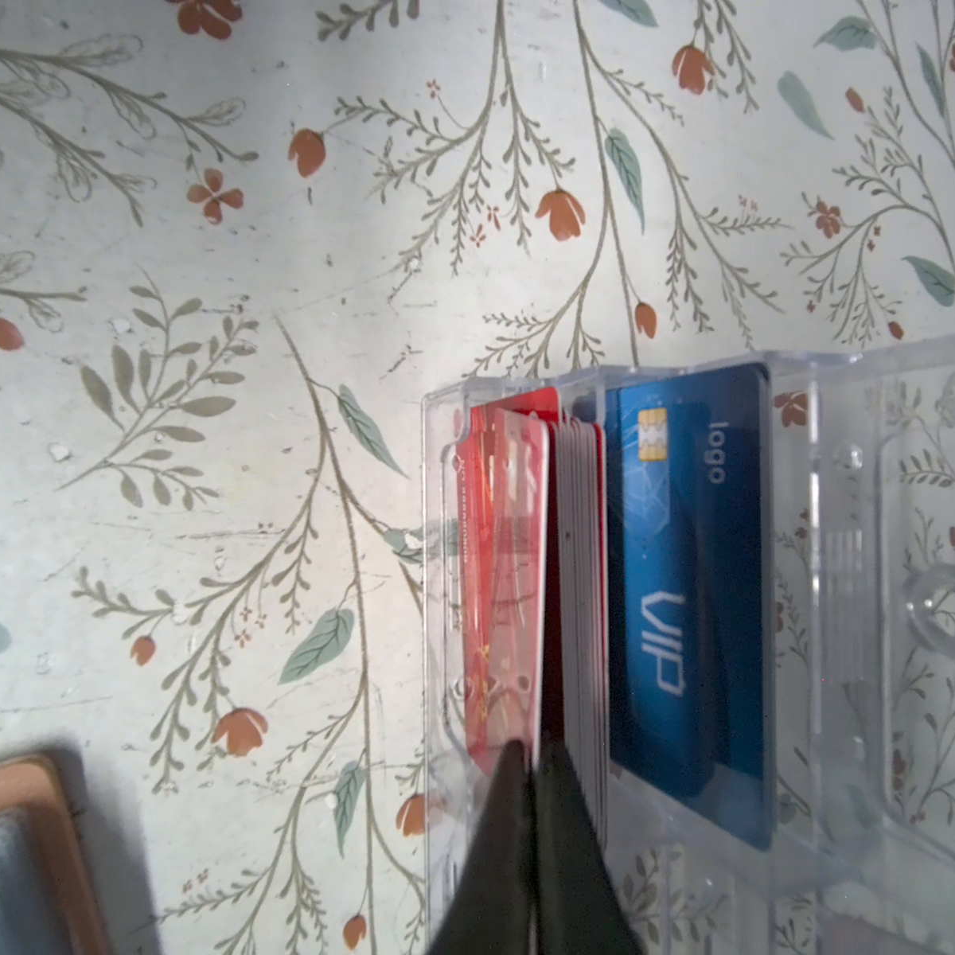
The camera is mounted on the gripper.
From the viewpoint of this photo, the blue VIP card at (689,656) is one hundred fourteen millimetres away.
